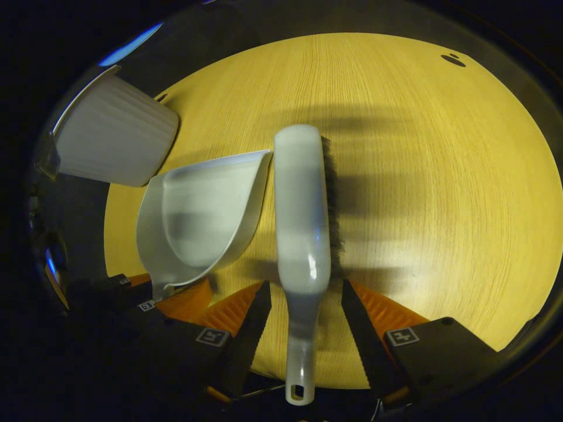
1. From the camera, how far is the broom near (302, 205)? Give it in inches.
4.5 in
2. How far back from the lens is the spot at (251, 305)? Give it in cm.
10.2 cm
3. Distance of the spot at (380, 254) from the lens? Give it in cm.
13.5 cm
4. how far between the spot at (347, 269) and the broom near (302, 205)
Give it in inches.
3.1 in
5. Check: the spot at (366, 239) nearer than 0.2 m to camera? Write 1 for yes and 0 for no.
1
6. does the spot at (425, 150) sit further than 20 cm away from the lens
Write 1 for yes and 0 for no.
0
